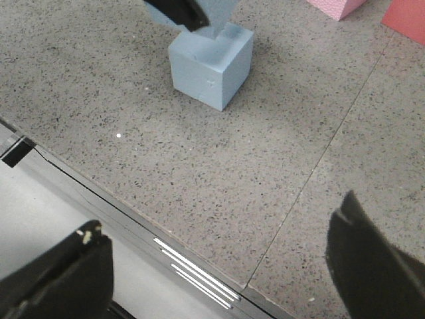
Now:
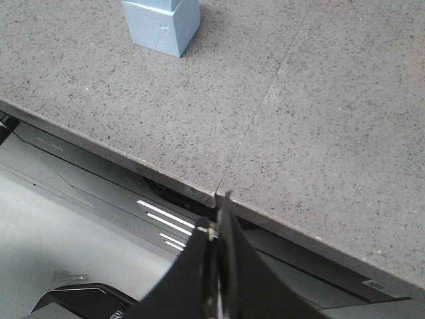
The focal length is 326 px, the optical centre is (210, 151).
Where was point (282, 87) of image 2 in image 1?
[335, 161]
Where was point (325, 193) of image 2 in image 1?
hidden
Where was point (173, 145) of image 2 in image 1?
[204, 216]
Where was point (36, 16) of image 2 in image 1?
[76, 45]
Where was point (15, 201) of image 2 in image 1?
[32, 198]
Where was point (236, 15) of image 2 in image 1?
[289, 68]
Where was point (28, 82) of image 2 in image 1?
[57, 119]
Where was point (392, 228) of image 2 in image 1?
out of view
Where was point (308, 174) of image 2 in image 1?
hidden
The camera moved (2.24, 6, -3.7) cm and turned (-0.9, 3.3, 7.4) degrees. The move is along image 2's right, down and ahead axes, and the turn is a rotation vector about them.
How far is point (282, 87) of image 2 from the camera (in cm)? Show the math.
In image 1: (335, 161)
Lens distortion: small
With the camera's turn undone = (335, 161) rotated by (0.9, -3.3, -7.4) degrees = (314, 141)
Disparity in y = 141 − 87 = 54 px
Pixels from centre = 141 − 151 = -10 px
Depth = (focal length × move down − pixels from centre × move ahead) / disparity = (326 × 6 − (-10) × (-3.7)) / 54 = (1956 − 37) / 54 = 1919 / 54 = 35.5 cm
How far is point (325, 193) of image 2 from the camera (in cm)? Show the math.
In image 1: hidden, so can't triangulate
Estimated depth ≈ 29.9 cm
